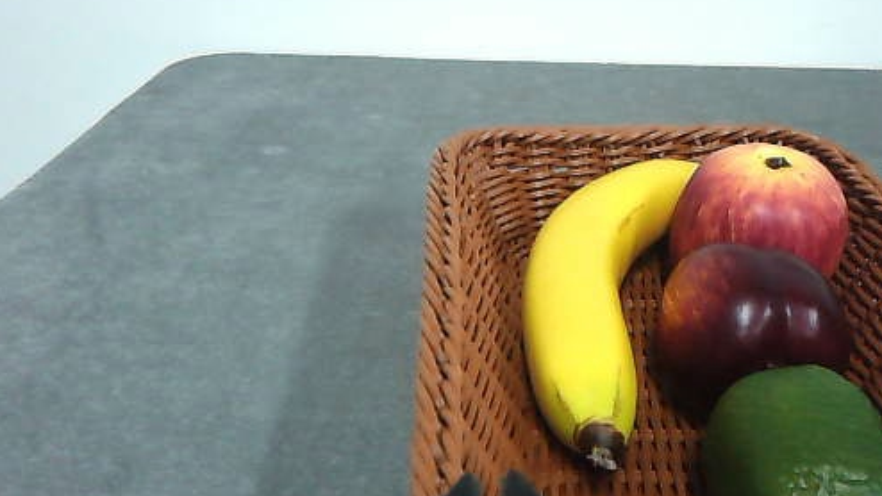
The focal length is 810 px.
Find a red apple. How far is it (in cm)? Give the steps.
Pixel: (765, 202)
Opposite edges: (679, 198), (849, 214)
Size in pixels = √((849 - 679)² + (214 - 198)²) = 171 px
Actual size ≈ 6.7 cm
Depth = focal length × actual size / size in pixels = 810 × 6.7 / 171 = 31.7 cm
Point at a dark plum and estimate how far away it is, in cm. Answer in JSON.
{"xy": [747, 311], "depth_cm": 26.9}
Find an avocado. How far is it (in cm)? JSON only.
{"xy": [816, 495], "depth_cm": 20.8}
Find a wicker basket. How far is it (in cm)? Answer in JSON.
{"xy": [463, 338], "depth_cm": 25.5}
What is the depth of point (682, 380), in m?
0.289
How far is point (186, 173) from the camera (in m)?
0.491
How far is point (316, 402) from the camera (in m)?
0.315
